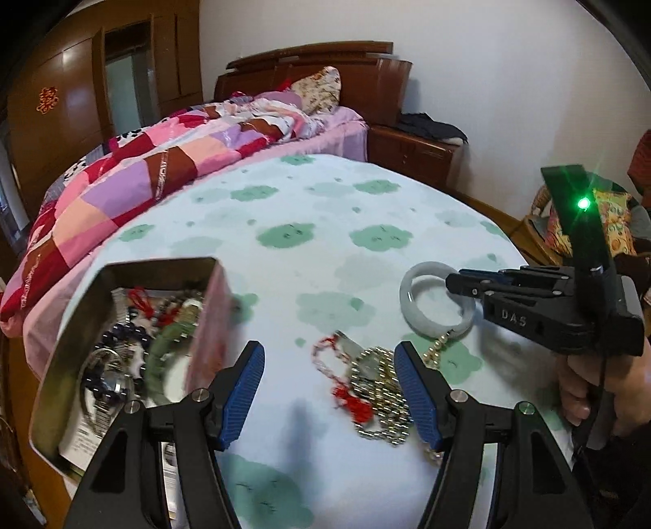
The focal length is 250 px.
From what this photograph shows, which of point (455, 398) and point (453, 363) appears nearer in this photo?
point (455, 398)

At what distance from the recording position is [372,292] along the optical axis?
222 mm

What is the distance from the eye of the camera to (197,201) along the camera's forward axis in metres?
0.332

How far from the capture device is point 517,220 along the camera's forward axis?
1318 mm

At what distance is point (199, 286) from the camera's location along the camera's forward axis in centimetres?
21.0

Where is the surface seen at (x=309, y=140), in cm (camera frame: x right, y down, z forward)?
(-8.8, -66.7, 106.5)

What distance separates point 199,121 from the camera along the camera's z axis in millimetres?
959

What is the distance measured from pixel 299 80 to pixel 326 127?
621mm

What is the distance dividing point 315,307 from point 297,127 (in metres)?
1.109

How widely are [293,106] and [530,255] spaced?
1.401 metres

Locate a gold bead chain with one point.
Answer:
(382,390)

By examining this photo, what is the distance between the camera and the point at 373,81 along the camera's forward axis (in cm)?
115.8

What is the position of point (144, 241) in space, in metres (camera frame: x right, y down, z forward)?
(-0.246, -0.052, 0.267)

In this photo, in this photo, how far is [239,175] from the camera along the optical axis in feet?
1.252

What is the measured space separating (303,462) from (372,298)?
14.5 centimetres

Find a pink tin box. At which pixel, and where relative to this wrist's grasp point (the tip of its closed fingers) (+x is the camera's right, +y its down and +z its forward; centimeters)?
(212, 325), offset (-7.9, -0.4, 2.6)

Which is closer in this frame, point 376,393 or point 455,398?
point 455,398

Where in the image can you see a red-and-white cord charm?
(325, 358)

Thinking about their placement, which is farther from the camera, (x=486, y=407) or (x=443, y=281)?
(x=443, y=281)

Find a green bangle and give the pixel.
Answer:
[162, 349]

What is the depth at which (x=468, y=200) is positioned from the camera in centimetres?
148.6
